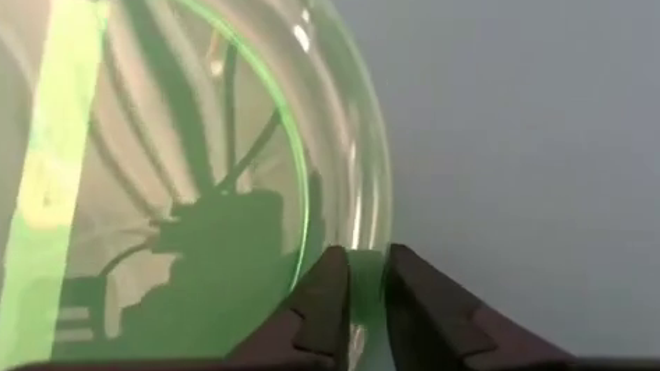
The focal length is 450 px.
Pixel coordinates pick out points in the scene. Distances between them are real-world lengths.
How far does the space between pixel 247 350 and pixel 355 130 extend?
74mm

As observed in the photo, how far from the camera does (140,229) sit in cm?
11.8

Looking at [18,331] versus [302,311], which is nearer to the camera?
[302,311]

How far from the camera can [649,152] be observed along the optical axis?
0.387ft

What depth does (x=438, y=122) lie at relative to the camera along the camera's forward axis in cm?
12.2

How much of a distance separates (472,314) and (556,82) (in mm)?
80

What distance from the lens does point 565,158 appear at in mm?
119

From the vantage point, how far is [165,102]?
12.4cm

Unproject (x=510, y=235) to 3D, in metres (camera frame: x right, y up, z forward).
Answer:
(0.045, -0.013, 0.115)

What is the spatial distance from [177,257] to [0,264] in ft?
0.16

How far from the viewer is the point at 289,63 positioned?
0.411 ft

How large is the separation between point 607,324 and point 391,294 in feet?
0.19

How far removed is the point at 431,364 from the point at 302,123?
0.07 meters

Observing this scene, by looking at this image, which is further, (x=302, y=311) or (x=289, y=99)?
(x=289, y=99)

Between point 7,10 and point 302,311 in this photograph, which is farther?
point 7,10

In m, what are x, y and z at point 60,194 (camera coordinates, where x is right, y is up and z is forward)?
(-0.074, -0.003, 0.121)

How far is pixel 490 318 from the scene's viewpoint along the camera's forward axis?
70 mm

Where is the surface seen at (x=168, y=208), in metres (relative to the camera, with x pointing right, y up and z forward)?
(-0.043, -0.006, 0.119)

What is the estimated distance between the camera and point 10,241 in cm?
11.9

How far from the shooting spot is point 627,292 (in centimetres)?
11.1

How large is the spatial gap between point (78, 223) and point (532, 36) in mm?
133
